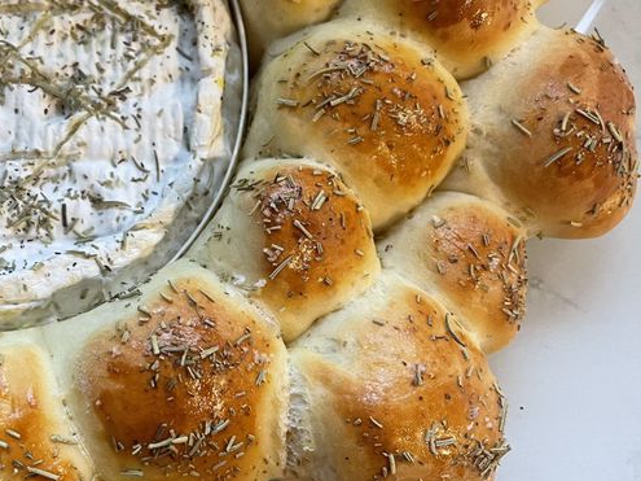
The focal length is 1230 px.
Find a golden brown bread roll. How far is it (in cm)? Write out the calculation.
Location: (363, 114)
Opposite edges: (262, 70), (456, 156)
Size in pixels = √((456 − 262)² + (156 − 70)²) = 212 px
Physical size ≈ 4.4 cm
Distance = focal length × physical size ÷ size in pixels = 1230 × 4.4 ÷ 212 = 25.5 cm
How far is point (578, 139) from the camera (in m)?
0.261
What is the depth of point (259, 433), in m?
0.244
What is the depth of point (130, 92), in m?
0.267
